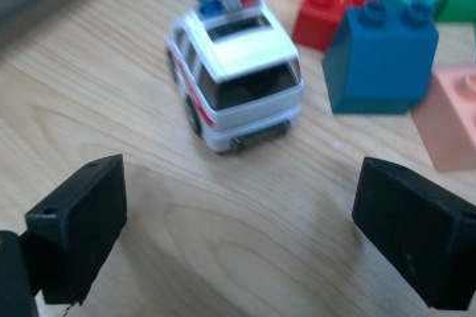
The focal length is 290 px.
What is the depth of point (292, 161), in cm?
11.4
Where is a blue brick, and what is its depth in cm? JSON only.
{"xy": [377, 61], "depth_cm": 10.8}
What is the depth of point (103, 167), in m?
0.08
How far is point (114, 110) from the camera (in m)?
0.12
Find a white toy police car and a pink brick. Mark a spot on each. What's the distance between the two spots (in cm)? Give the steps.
White toy police car: pixel (232, 50), depth ≈ 8.9 cm
Pink brick: pixel (451, 115), depth ≈ 10.3 cm
Gap in the image plane ≈ 8.3 cm
Depth gap = 10.3 − 8.9 = 1.4 cm
Total distance = √(gap in the image plane² + depth gap²) = √(8.3² + 1.4²) = 8.4 cm
